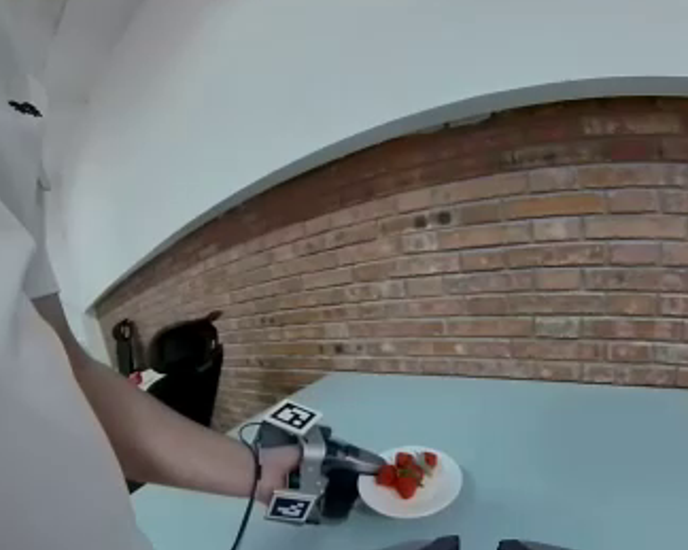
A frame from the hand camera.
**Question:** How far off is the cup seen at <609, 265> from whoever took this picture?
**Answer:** cup not visible

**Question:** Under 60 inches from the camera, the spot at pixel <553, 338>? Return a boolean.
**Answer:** true

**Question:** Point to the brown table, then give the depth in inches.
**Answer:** not visible

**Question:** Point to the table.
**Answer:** <625, 476>

